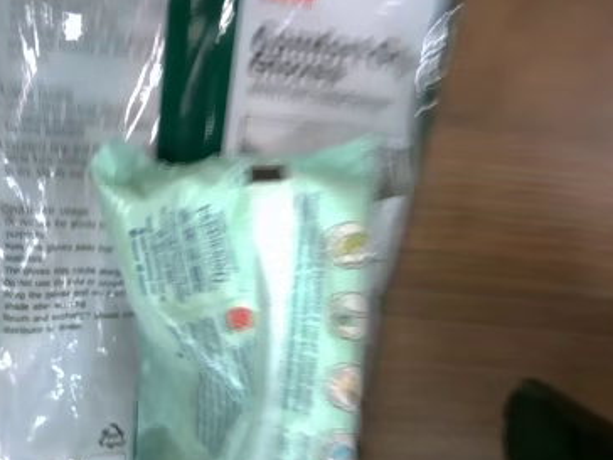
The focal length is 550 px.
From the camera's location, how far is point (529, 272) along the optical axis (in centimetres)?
20.9

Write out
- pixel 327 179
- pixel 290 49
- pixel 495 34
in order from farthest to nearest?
pixel 495 34 > pixel 290 49 > pixel 327 179

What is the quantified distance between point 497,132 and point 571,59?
3.4cm

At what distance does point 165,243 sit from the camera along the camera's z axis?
0.436 ft

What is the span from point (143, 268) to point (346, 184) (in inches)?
2.26

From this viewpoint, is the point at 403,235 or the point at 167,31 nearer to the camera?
the point at 167,31

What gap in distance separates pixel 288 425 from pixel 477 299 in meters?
0.09

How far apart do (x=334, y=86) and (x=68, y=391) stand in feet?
0.42

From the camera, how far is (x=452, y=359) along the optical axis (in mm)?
209

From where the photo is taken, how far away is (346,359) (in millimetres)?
149

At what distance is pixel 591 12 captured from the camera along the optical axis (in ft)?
0.64

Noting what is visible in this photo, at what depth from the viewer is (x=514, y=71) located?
7.61 inches

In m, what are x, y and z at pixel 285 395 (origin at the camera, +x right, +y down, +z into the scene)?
(-0.006, 0.043, 0.144)

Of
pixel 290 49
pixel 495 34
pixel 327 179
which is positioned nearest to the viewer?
pixel 327 179

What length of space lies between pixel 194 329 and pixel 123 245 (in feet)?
0.09

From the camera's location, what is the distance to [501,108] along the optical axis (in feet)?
0.64

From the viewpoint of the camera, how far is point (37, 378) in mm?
159

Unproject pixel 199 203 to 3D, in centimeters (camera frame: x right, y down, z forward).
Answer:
(-2.7, -0.7, 13.3)

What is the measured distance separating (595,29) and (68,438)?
220mm

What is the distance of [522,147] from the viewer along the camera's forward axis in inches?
7.84

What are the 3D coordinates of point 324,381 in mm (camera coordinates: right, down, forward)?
(4, 40, 148)

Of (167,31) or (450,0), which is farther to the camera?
(450,0)

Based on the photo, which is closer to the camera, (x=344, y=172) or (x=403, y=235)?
(x=344, y=172)
